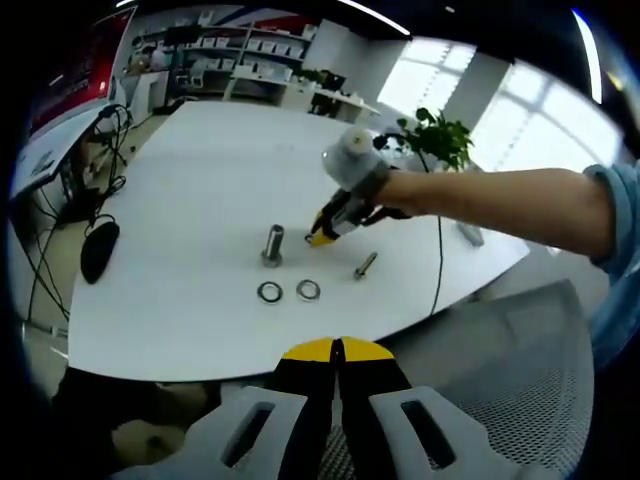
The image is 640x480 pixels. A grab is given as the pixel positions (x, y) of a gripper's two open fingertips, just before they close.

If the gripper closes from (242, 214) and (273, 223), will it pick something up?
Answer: No

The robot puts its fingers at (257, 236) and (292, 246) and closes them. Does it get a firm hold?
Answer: Yes

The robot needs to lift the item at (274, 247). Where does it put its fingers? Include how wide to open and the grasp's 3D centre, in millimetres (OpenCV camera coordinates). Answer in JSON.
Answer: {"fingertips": [[263, 239], [285, 247]], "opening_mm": 33, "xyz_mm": [-82, -1, 294]}

